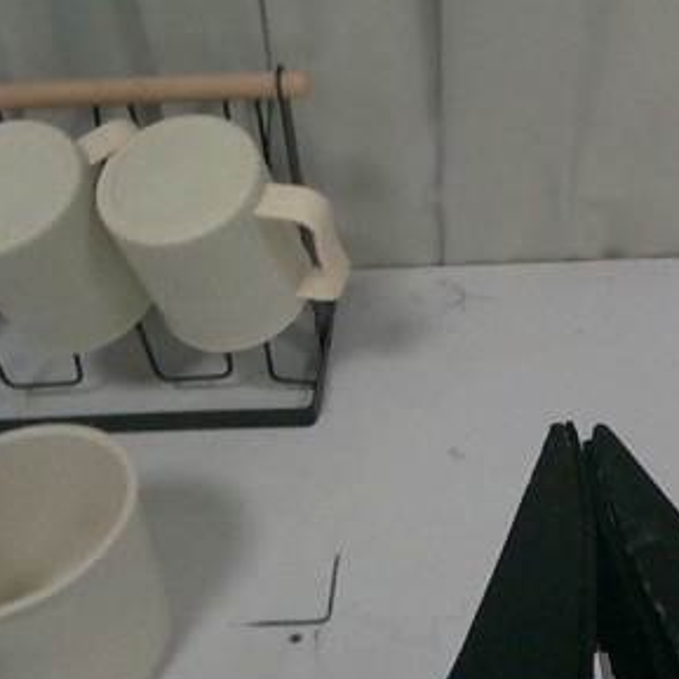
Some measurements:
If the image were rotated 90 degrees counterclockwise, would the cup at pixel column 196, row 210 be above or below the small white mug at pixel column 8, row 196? above
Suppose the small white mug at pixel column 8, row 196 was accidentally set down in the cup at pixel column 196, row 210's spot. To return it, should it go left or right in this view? left
